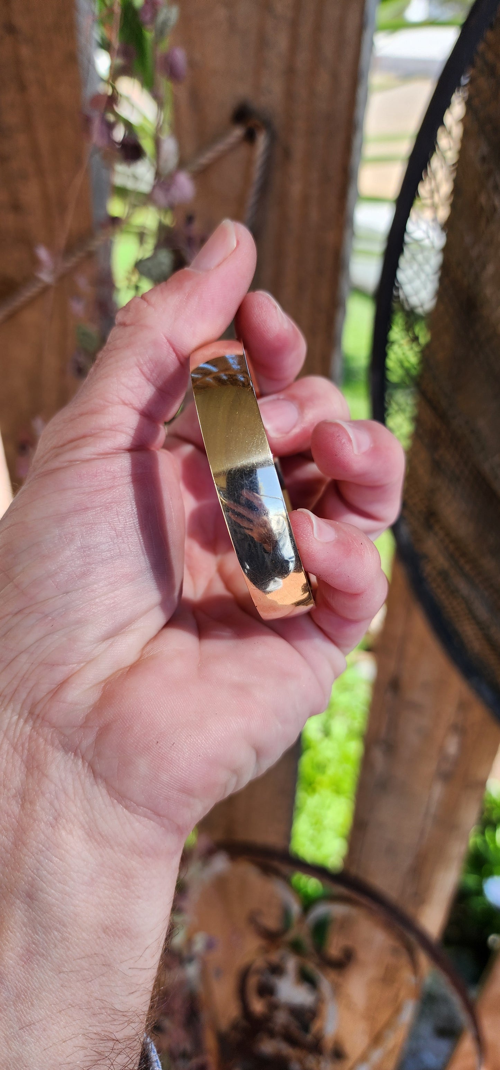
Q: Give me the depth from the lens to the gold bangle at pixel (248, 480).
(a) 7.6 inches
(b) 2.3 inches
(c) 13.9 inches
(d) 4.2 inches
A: (a)
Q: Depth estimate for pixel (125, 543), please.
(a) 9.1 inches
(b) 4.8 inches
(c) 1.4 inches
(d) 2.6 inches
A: (a)
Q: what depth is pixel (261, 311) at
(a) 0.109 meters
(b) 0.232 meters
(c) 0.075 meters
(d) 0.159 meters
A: (b)
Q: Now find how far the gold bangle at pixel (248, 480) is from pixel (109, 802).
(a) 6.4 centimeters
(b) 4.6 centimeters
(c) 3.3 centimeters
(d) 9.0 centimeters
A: (d)
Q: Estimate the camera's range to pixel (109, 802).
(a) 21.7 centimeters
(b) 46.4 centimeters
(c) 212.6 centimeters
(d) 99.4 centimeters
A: (a)
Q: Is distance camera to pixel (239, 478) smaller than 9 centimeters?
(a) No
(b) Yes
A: (a)
